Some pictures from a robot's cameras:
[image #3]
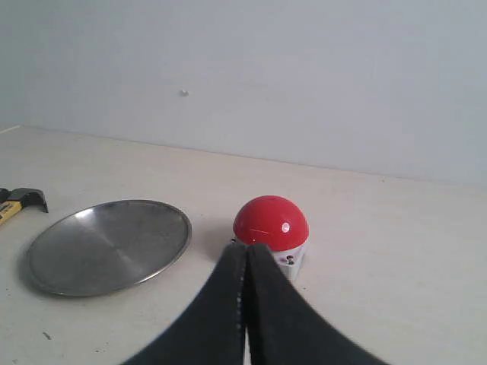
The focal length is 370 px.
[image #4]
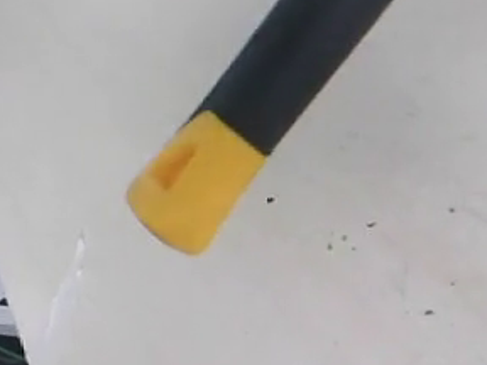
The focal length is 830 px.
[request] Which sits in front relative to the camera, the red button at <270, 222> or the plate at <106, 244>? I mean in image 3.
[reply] The red button.
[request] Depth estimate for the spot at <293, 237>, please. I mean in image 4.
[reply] 12.4 inches.
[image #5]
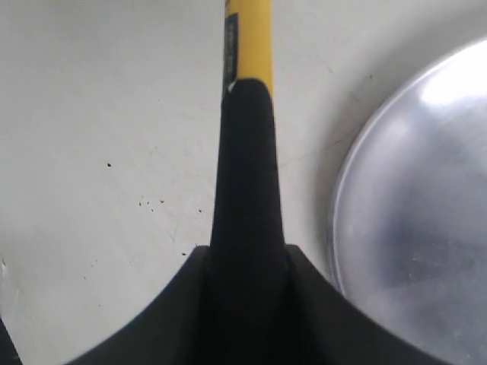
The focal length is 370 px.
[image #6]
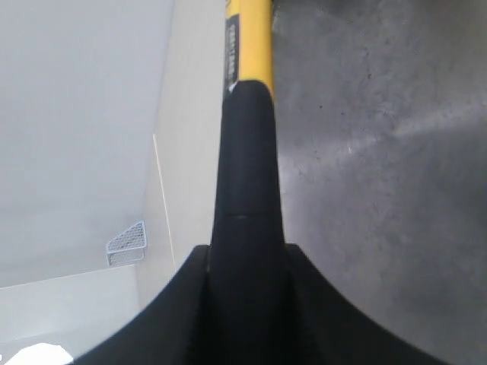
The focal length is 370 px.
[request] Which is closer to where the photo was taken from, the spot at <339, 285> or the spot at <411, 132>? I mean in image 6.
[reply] The spot at <411, 132>.
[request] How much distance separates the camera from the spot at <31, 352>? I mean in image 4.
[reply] 17.9 inches.
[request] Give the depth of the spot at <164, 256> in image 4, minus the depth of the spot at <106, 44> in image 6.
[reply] -6.4 inches.
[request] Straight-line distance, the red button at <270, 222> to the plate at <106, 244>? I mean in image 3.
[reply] 9.0 inches.
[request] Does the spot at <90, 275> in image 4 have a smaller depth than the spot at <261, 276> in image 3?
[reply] No.
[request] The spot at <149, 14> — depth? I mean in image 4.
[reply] 17.8 inches.
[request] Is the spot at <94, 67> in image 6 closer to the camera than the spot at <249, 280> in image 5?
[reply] No.
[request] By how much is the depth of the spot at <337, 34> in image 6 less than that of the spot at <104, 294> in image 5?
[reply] 4.3 inches.
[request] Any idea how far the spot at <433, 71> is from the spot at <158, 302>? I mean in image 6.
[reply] 4.7 inches.
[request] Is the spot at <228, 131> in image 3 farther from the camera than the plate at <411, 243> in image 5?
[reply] Yes.
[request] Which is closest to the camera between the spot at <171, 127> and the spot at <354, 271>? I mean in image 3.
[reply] The spot at <354, 271>.
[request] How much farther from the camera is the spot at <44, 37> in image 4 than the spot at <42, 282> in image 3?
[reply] 5.0 inches.
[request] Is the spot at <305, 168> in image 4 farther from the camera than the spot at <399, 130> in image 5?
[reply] Yes.
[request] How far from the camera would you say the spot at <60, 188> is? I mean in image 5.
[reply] 12.3 inches.
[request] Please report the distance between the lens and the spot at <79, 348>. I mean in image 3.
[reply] 14.0 inches.
